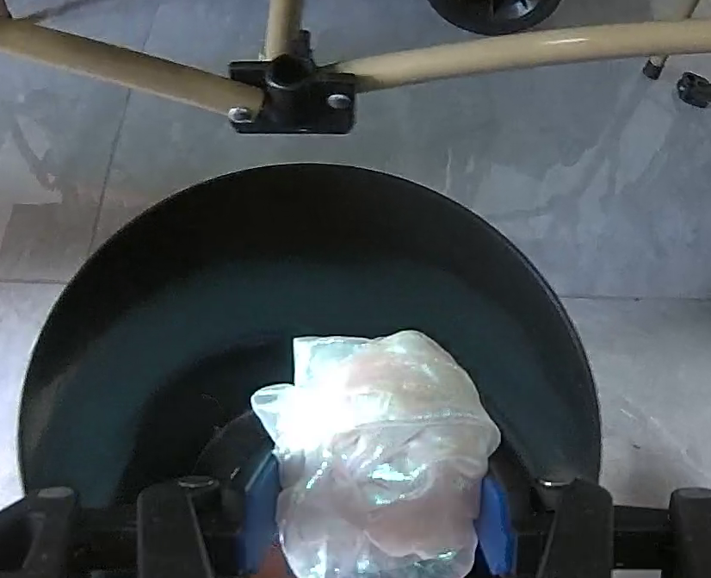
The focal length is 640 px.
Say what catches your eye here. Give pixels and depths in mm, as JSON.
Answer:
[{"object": "bin", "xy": [108, 341], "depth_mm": 258}]

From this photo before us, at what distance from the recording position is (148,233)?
0.842ft

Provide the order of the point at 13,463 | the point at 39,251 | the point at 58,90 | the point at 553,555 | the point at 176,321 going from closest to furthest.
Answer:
1. the point at 553,555
2. the point at 176,321
3. the point at 13,463
4. the point at 39,251
5. the point at 58,90

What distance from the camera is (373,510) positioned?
122 mm

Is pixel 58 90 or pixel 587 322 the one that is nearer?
pixel 587 322

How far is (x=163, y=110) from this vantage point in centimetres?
63.1

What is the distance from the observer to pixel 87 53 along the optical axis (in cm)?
21.0

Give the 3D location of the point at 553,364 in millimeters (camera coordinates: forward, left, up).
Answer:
(256, -82, -31)

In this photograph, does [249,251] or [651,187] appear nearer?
[249,251]

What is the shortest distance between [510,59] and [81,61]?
0.521 feet

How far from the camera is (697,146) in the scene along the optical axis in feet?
2.22

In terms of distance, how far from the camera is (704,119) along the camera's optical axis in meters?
0.70

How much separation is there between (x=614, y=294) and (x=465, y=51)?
0.41 meters

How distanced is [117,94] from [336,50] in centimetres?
24.8

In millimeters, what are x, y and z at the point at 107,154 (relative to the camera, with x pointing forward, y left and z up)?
(601, 249, 134)

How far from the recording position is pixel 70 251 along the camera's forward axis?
0.55 meters

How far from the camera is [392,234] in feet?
0.95

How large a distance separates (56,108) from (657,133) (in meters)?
0.68
